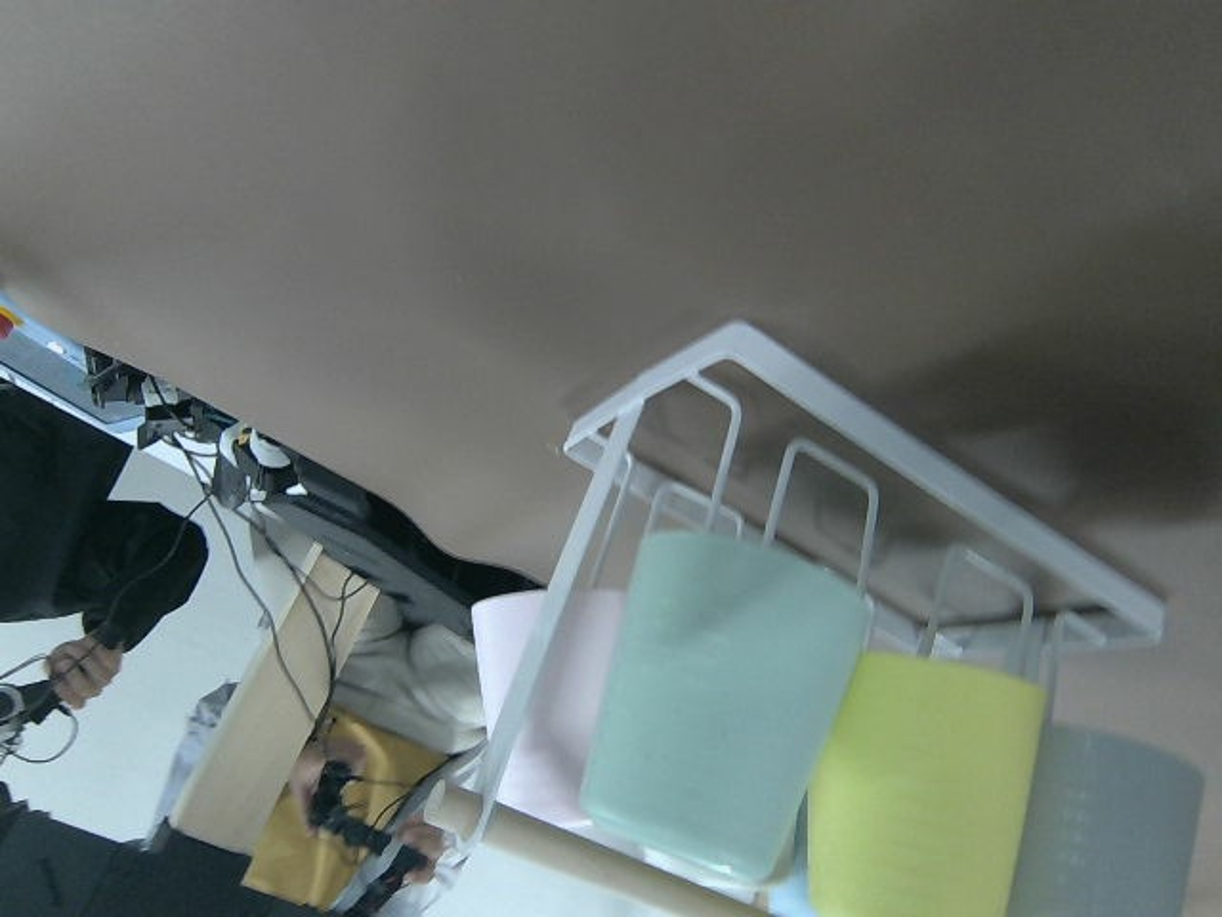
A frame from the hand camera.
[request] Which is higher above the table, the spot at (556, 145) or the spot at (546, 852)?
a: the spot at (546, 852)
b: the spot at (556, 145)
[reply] a
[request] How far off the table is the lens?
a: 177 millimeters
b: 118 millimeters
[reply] a
